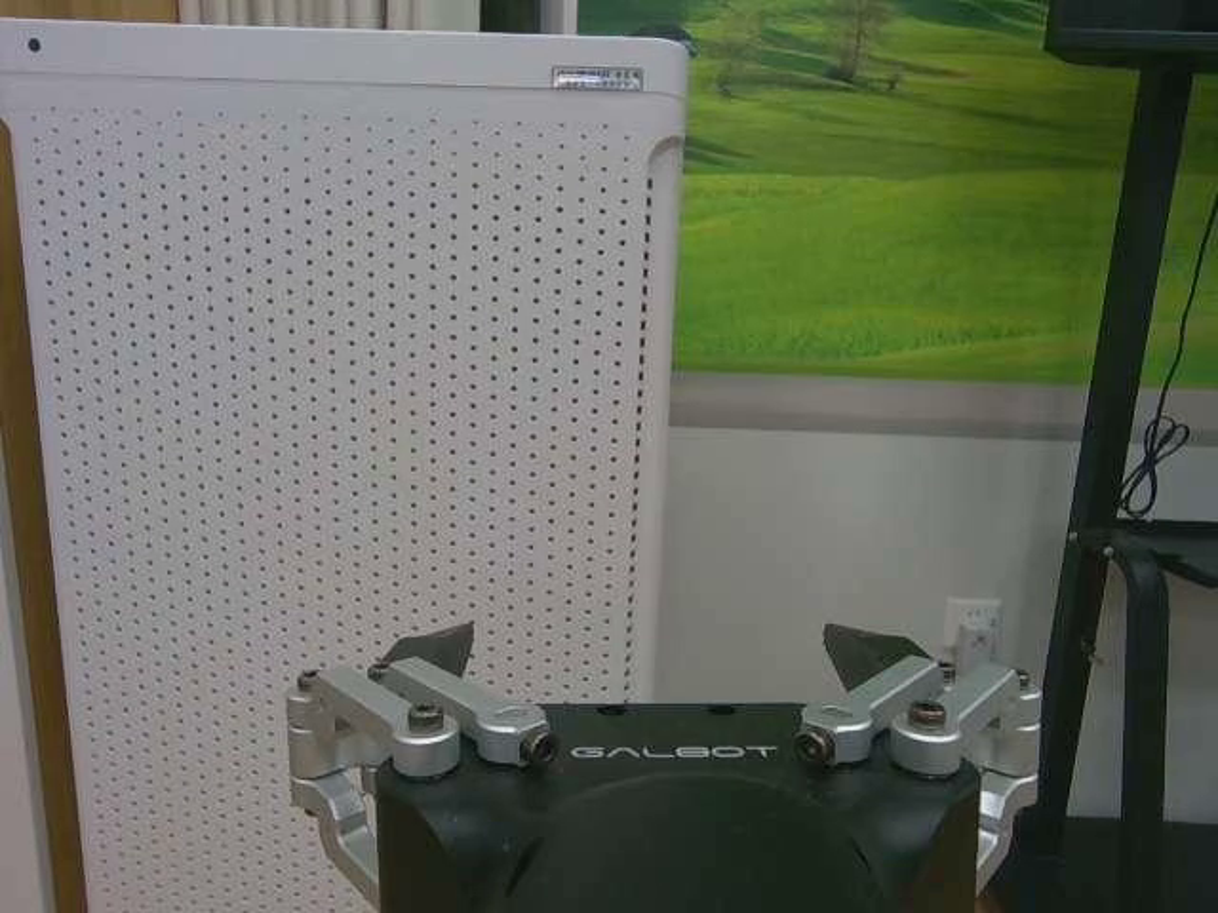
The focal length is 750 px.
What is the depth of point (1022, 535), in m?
1.165
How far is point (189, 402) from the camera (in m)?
0.638
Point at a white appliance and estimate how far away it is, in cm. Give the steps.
Location: (345, 459)
Edge pixels: (46, 466), (665, 466)
Size in pixels = 665 − 46 = 619 px
Physical size ≈ 54.2 cm
Depth = focal length × physical size ÷ size in pixels = 750 × 54.2 ÷ 619 = 65.7 cm
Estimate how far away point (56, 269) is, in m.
0.619
